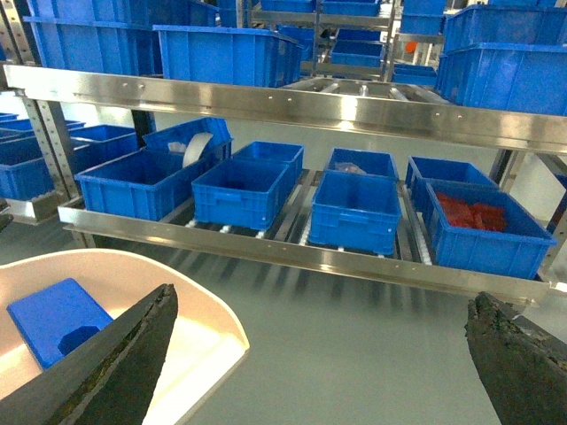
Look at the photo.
The z-distance from the camera to the shelf at (x=292, y=97) is 103.8 centimetres.
Pixel (x=33, y=76) is at a depth of 113.8 centimetres.
Measured point to point, pixel (x=94, y=220) and the shelf at (x=292, y=97) are 93.6 centimetres apart.
The z-distance from the camera to pixel (x=149, y=150) is 176.5 centimetres.
Pixel (x=94, y=220) appears at a camera distance of 139.5 centimetres.
Ranking pixel (x=492, y=356) and pixel (x=84, y=315) by depth, the farther comes out as pixel (x=84, y=315).
